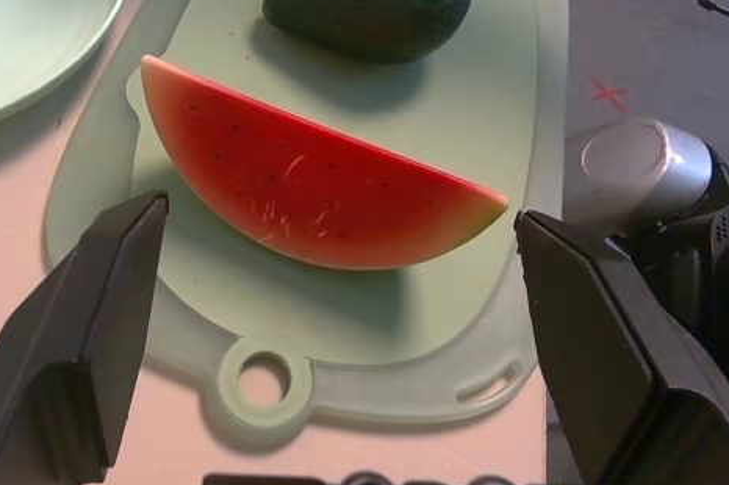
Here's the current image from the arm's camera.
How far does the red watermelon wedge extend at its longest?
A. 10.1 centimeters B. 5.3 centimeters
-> A
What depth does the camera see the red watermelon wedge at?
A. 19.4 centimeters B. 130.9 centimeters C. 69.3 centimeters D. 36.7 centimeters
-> A
